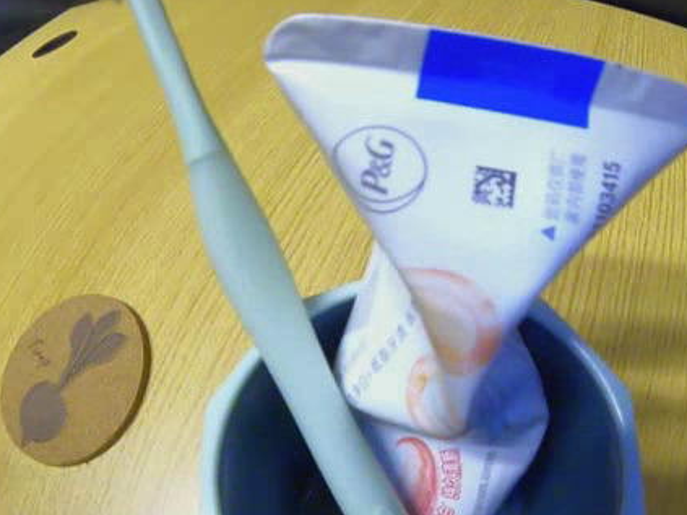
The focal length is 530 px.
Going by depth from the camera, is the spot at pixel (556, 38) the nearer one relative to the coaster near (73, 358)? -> Nope
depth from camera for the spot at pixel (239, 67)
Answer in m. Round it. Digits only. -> 0.33
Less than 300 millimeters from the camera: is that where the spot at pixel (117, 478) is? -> Yep
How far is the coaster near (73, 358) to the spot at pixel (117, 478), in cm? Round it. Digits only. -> 7
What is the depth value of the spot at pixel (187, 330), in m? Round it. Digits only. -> 0.21
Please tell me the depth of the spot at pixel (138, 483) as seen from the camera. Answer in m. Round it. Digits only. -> 0.17
